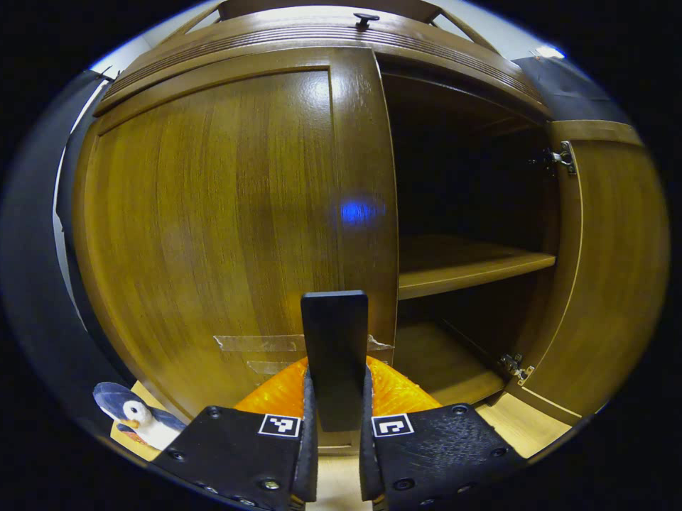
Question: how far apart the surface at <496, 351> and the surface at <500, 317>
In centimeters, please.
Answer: Approximately 8 centimetres.

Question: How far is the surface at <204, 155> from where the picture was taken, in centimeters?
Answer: It's 11 centimetres away.

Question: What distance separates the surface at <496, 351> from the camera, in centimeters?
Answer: It's about 31 centimetres away.

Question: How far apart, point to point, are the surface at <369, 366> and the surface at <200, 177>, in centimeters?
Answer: Straight line: 17 centimetres.

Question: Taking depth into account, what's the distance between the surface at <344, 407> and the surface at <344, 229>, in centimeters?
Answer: 13 centimetres

